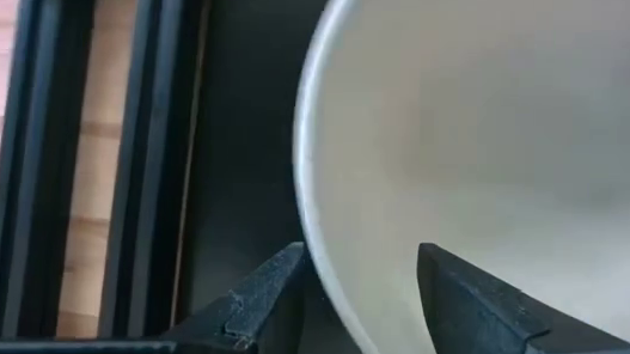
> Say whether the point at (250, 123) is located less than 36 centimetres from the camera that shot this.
Yes.
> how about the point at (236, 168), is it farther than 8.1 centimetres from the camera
Yes.
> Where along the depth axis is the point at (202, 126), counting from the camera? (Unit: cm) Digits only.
17.1
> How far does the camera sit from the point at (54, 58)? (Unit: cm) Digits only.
17.3
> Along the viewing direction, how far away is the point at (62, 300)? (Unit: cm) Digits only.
17.3
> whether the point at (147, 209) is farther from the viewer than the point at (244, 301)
Yes.
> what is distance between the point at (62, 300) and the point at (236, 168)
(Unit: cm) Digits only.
9.9
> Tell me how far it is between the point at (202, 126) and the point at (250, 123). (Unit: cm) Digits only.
2.2
